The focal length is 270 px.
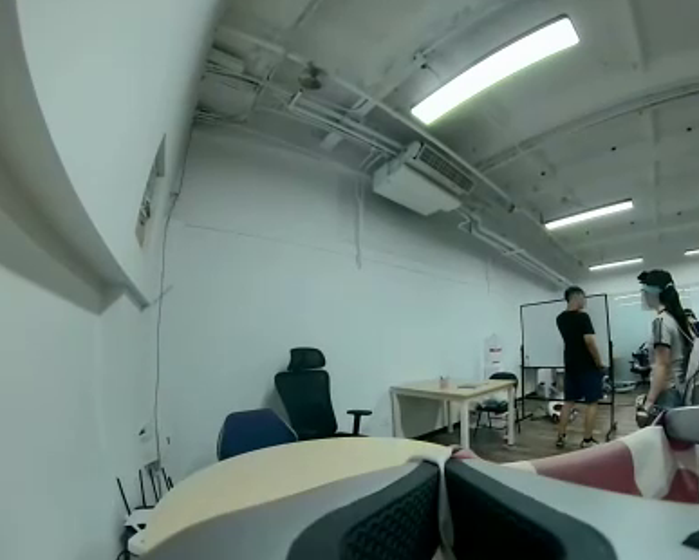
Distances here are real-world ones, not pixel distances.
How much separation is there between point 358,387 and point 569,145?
148.09 inches

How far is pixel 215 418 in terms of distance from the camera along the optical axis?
1.838m

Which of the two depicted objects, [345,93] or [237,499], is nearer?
[237,499]

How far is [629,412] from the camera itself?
220.2 centimetres

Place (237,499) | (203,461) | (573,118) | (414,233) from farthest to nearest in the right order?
(414,233) > (573,118) > (203,461) > (237,499)

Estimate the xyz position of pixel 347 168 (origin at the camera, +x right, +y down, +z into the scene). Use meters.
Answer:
(-0.048, -1.121, 2.801)

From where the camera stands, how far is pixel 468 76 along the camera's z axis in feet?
4.661

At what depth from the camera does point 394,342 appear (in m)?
2.828

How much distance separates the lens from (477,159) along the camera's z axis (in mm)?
2926

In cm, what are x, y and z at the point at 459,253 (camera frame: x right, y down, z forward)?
(156.5, -42.0, 376.8)

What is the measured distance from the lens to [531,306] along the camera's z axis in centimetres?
302.7

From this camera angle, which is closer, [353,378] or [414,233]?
[353,378]

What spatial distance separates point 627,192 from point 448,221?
10.223ft

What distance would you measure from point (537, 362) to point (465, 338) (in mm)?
1048

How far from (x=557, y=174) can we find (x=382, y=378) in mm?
3661

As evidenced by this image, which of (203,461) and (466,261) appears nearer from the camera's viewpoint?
(203,461)

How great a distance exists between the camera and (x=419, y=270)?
3.264 m

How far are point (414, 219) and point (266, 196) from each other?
177.6 centimetres

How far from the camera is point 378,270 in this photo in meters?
2.922

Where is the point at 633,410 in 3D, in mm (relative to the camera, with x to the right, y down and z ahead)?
(3942, 1770, 2212)

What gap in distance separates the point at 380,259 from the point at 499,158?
181.0cm

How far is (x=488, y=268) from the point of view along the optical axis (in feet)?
13.646

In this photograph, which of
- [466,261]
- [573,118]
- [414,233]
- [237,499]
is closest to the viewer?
[237,499]
